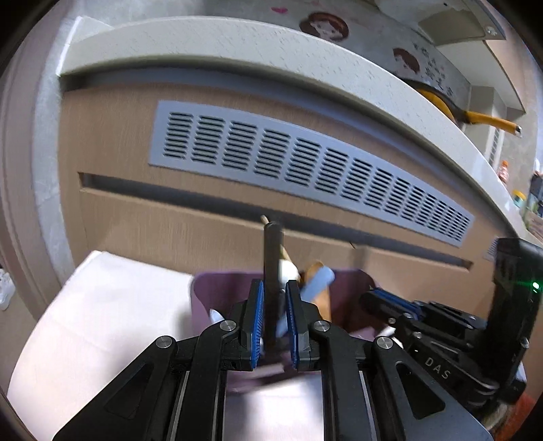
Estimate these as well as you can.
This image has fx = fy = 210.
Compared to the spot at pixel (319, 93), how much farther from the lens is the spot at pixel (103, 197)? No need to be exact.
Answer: Around 4 centimetres deeper.
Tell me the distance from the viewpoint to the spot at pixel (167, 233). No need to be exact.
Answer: Estimated at 26 centimetres.
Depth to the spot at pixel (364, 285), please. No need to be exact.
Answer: The camera is 21 centimetres from the spot at pixel (364, 285).
